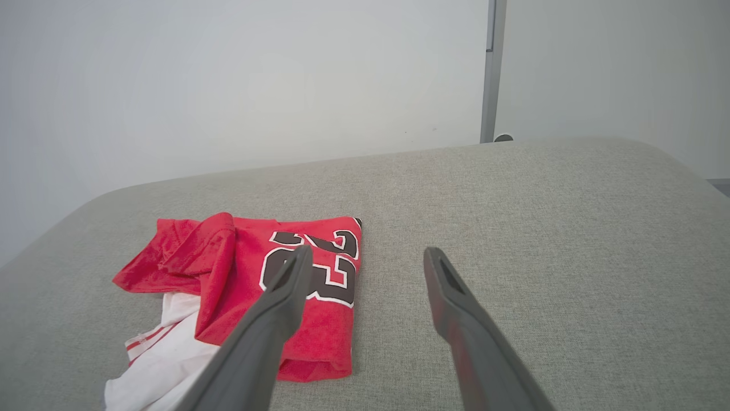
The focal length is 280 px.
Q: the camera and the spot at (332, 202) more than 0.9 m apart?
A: no
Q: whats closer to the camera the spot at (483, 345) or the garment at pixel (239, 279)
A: the spot at (483, 345)
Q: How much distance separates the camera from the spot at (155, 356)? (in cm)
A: 23.0 cm
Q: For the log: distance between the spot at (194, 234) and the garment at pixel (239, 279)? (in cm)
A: 6.9 cm
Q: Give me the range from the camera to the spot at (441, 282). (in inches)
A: 3.5 in
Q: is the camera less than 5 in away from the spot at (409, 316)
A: no
